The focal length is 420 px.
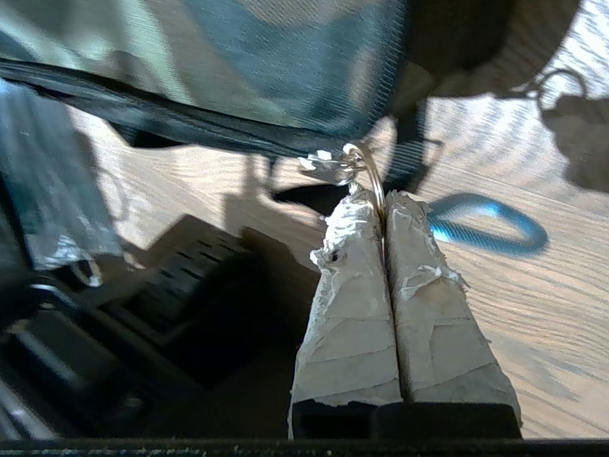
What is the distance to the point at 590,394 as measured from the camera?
311mm

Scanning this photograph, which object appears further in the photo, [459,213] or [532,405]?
[532,405]

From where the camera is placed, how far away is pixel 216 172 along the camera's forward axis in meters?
0.48

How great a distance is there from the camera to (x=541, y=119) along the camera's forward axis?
0.24 meters

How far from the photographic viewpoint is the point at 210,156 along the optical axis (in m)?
0.47

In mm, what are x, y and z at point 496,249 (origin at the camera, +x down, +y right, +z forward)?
(16, 147, 302)

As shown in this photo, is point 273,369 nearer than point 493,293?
No

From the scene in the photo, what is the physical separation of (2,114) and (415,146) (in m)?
0.59

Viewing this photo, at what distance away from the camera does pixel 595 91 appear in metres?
0.22

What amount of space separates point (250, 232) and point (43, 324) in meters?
0.21

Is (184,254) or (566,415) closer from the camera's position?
(566,415)

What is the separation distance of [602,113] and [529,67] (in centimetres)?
4.9

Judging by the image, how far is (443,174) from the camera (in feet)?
0.99

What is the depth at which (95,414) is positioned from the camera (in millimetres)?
314

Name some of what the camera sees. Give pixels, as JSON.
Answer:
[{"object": "metal zipper ring", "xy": [371, 169]}]

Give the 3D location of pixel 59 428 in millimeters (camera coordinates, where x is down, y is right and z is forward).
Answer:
(133, -162, 290)

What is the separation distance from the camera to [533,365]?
33.2cm

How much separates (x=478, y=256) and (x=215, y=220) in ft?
1.06
